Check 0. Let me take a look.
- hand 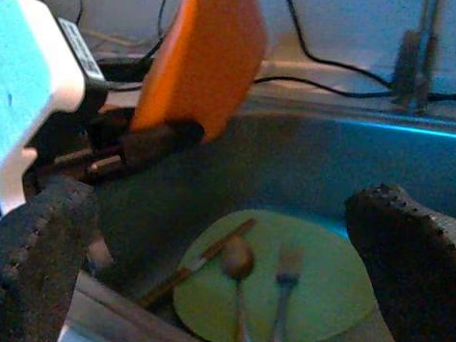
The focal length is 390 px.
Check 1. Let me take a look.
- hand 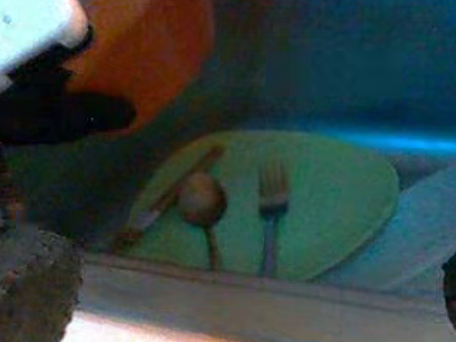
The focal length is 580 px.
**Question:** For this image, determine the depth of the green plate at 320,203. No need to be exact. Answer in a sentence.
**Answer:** Judging by eye, the green plate at 320,203 is 44 cm from the camera.

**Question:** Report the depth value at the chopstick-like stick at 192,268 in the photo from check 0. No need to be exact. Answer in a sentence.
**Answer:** The z-distance from the camera to the chopstick-like stick at 192,268 in the photo from check 0 is 46 cm.

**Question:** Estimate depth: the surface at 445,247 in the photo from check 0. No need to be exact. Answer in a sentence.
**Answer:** The z-distance from the camera to the surface at 445,247 in the photo from check 0 is 7 cm.

